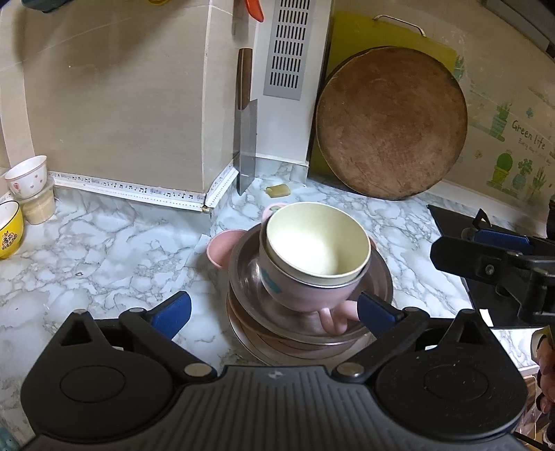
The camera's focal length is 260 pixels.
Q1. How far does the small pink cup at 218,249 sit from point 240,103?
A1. 10.6 inches

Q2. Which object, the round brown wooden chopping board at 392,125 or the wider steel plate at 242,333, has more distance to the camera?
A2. the round brown wooden chopping board

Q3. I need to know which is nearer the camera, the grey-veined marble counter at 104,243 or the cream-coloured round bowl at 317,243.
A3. the cream-coloured round bowl

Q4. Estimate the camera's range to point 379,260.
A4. 12.3 inches

